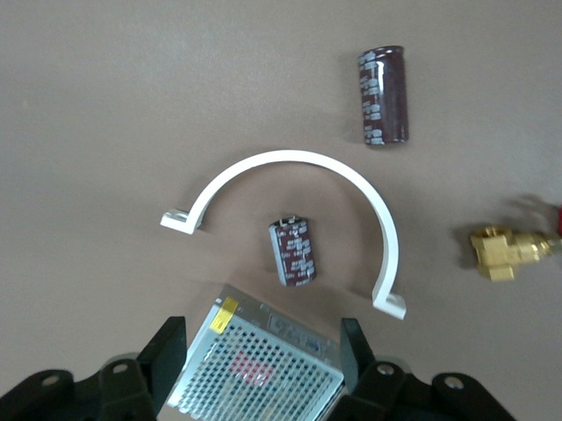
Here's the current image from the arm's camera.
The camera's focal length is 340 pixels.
> Please tell me if, in the camera image, the end effector must shift up or down to be aimed at the curved white plastic strip.
A. up
B. down
A
> How much distance separates the camera from the dark cylindrical electrolytic capacitor located at (381, 65)?
A. 10.3cm
B. 21.9cm
C. 46.9cm
D. 4.8cm
B
> if the hand moves 7cm straight ahead, does it still fall short of the curved white plastic strip
A. No
B. Yes
B
> Left or right of the claw is the dark cylindrical electrolytic capacitor located at (381, 65)?
A. right
B. left
A
